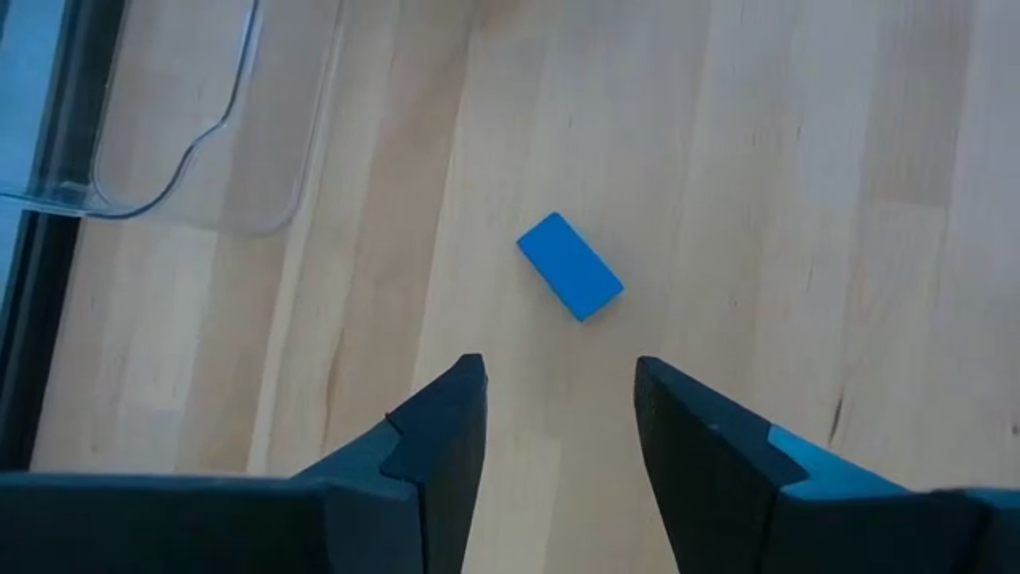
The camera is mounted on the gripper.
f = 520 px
Does the blue block measure less than 60 mm from side to side? yes
